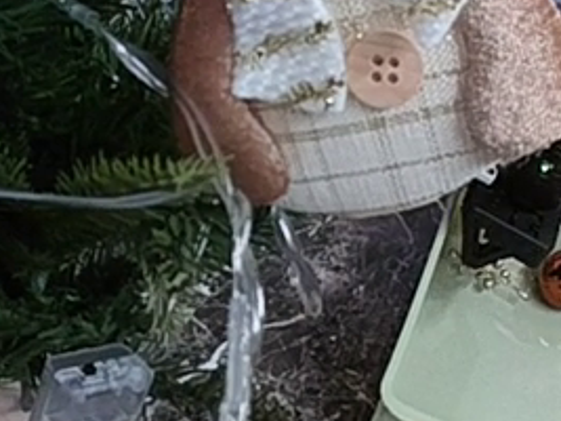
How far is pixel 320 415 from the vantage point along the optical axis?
455mm

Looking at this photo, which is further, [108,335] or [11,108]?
[108,335]

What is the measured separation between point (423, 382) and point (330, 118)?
38.5 centimetres

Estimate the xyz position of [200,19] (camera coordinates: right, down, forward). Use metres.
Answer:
(-0.015, -0.036, 0.133)

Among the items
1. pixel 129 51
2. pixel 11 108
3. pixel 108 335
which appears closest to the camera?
pixel 129 51

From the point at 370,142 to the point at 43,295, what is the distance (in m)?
0.105

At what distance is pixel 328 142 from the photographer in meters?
0.145

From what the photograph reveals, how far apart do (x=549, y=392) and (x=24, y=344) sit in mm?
418

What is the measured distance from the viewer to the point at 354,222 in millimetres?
621

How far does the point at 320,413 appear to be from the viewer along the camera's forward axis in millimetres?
456

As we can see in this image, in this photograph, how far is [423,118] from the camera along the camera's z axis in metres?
0.138

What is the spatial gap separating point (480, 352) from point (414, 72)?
0.428 meters

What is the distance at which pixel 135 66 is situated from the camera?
15.7cm

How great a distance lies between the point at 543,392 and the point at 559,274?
10.5 cm

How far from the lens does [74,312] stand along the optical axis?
203 millimetres

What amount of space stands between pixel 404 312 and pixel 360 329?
0.141 ft

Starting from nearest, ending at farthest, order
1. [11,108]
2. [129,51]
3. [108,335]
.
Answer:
[129,51] → [11,108] → [108,335]

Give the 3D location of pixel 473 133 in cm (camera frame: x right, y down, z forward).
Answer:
(3.7, -1.4, 13.5)

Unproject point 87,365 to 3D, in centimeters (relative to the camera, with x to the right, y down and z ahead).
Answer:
(-5.5, 4.6, 20.5)

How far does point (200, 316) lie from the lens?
1.639 ft

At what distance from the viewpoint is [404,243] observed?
61.2cm
